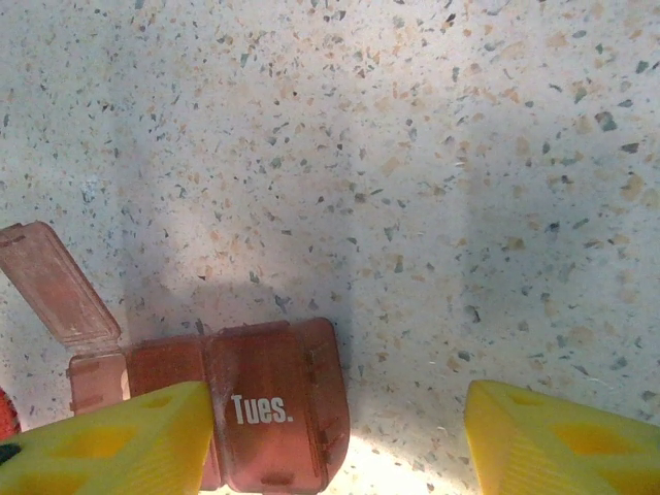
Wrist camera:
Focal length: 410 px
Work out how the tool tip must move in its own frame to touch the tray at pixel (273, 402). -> Left 0.015 m; down 0.001 m; forward 0.001 m
